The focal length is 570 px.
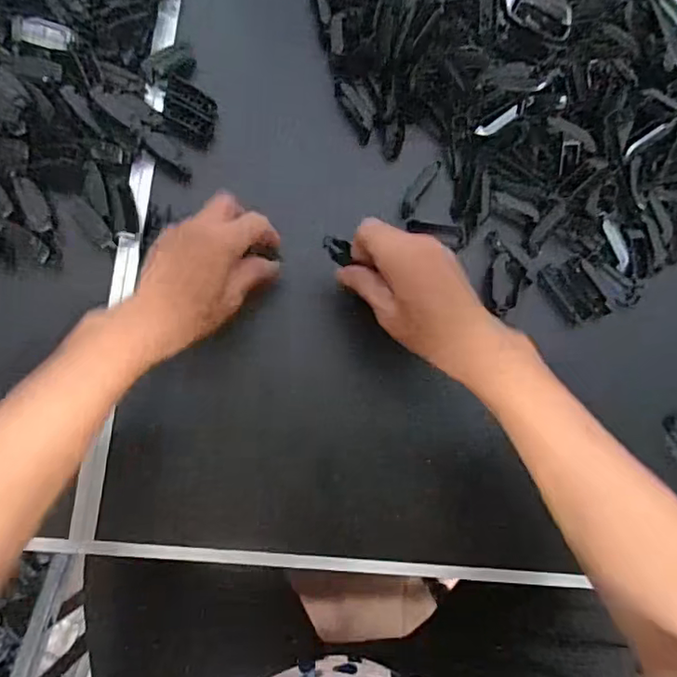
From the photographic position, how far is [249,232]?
400mm

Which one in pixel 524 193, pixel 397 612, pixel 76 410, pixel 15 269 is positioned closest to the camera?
pixel 76 410

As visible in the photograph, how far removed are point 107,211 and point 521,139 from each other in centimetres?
35.0

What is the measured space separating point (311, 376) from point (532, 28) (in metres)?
0.351

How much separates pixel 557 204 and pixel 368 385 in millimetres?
226

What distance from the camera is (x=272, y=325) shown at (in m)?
0.500

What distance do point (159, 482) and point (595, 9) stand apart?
21.19 inches

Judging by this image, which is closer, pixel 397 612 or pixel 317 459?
pixel 317 459

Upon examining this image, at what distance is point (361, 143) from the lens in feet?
1.664

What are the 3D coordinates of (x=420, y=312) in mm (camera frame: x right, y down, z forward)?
(54, -17, 371)

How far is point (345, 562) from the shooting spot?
0.493 metres

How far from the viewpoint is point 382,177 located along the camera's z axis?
503 millimetres

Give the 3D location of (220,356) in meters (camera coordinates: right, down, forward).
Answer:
(-0.101, 0.016, 0.491)

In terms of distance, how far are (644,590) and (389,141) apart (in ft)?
1.267

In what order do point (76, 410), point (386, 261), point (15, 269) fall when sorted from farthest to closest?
1. point (15, 269)
2. point (386, 261)
3. point (76, 410)

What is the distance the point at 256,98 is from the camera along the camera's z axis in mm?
503

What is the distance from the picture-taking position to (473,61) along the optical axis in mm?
485

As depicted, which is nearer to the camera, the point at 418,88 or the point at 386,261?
the point at 386,261

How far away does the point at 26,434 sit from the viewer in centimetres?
29.6

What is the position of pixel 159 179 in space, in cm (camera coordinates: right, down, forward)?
(-15.1, -13.4, 47.9)

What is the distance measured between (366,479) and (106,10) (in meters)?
0.449

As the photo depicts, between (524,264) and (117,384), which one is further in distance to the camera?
(524,264)

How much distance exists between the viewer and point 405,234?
0.395 metres
